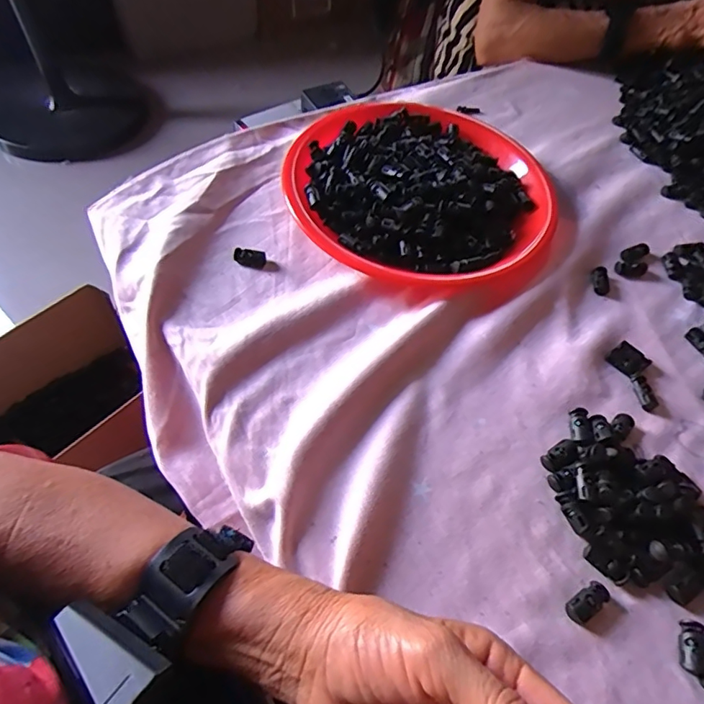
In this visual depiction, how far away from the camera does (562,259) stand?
443mm

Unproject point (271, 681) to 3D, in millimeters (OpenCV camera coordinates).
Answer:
(-40, 161, 240)

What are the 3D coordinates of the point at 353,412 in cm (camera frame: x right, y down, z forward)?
(0.1, 4.3, 35.1)

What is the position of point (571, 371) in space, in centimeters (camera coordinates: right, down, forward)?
(17.5, 1.6, 39.0)

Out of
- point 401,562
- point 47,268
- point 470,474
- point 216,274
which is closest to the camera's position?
point 401,562

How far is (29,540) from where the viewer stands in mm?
254

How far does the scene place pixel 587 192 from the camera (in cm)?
50.8

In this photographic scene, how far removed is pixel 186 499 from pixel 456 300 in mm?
261

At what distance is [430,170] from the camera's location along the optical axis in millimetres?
458

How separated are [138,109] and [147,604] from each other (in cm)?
122.9

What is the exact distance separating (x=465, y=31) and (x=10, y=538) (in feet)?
2.96

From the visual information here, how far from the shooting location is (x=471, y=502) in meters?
0.33

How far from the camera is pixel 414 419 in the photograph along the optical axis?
35.8cm

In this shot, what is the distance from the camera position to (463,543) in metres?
0.32

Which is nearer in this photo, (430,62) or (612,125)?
(612,125)

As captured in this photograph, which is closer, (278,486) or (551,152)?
(278,486)

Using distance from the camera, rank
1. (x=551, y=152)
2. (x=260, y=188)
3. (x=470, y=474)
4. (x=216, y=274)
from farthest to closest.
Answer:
1. (x=551, y=152)
2. (x=260, y=188)
3. (x=216, y=274)
4. (x=470, y=474)

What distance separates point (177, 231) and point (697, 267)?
47.5 centimetres

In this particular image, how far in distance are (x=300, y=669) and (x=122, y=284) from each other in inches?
12.56

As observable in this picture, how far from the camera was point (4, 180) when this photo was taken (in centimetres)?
114.4

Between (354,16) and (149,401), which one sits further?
(354,16)

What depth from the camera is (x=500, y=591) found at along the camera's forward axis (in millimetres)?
302

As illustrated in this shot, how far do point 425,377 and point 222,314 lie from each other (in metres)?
0.17
